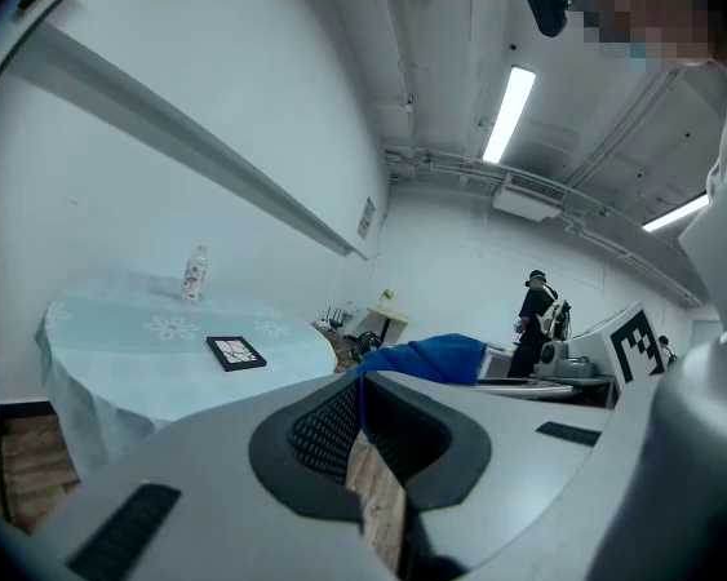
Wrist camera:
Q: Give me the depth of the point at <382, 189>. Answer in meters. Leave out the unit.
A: 2.942
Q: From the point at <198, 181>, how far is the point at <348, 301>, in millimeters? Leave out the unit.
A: 2638
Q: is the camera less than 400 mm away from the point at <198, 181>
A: no
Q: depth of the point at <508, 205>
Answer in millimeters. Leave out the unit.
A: 2494
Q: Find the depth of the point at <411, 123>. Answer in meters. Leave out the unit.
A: 1.758
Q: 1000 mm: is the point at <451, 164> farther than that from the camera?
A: yes
